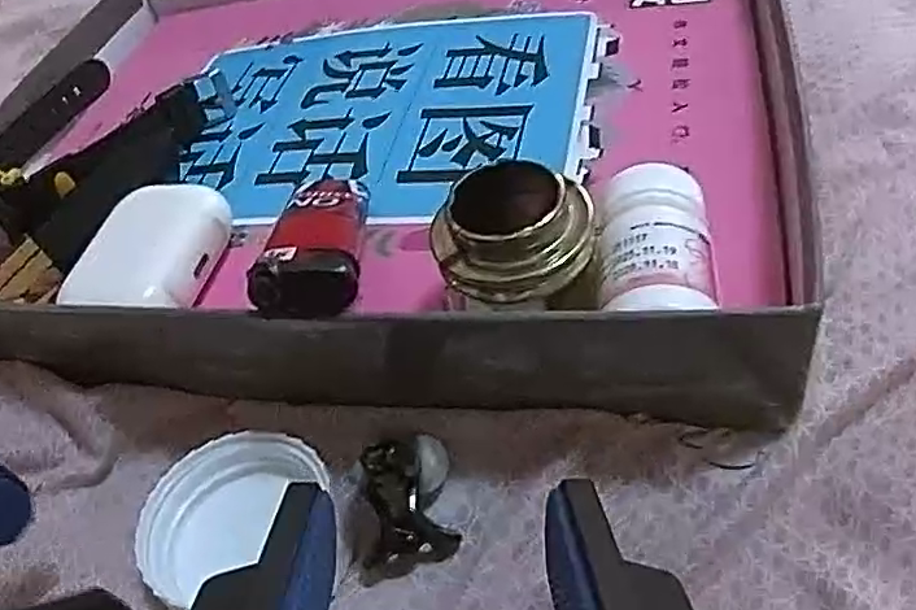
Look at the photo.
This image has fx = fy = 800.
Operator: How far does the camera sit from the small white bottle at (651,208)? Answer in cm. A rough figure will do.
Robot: 17
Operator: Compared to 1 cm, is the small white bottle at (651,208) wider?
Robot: Yes.
